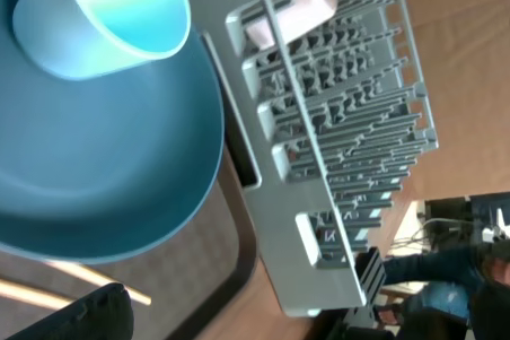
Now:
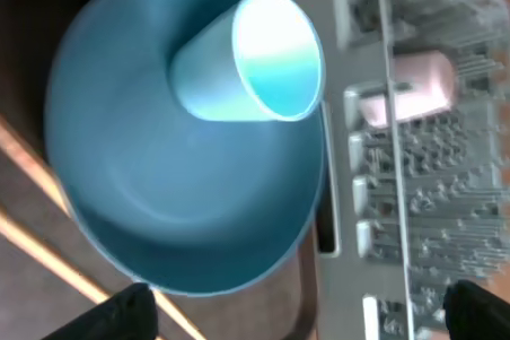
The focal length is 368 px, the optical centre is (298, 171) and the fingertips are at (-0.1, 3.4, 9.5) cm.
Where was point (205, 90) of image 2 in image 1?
[61, 46]
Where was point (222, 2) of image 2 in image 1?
out of view
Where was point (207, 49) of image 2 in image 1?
out of view
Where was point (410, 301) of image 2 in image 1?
[336, 207]
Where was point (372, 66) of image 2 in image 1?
out of view
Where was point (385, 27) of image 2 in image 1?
out of view
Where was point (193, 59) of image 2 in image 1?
[33, 13]
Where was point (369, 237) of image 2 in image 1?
[286, 160]
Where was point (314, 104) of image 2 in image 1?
[190, 35]
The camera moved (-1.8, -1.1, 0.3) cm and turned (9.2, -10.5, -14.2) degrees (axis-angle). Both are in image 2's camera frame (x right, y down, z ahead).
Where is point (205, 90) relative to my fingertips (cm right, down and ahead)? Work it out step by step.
In image 1: (61, 46)
Lens distortion: small, but the point shifts too little to triangulate reliably
Estimated depth: about 22.8 cm
Right of the camera = (x - centre x) * depth / focal length = (205 - 298) * 22.8 / 368 = -5.8 cm
Down from the camera = (y - centre y) * depth / focal length = (90 - 171) * 22.8 / 368 = -5.0 cm
From the fingertips = (right, down, depth) - fingertips = (-5.8, -5.0, 22.8) - (-0.1, 3.4, 9.5) = (-5.7, -8.4, 13.3) cm
Between the fingers? no
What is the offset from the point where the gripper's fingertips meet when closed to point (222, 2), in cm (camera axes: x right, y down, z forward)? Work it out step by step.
In image 1: out of view, so can't triangulate
Estimated depth: about 24.8 cm
Right of the camera = (x - centre x) * depth / focal length = (222 - 298) * 24.8 / 368 = -5.1 cm
Down from the camera = (y - centre y) * depth / focal length = (2 - 171) * 24.8 / 368 = -11.4 cm
From the fingertips = (right, down, depth) - fingertips = (-5.1, -11.4, 24.8) - (-0.1, 3.4, 9.5) = (-5.0, -14.8, 15.3) cm
Between the fingers? no
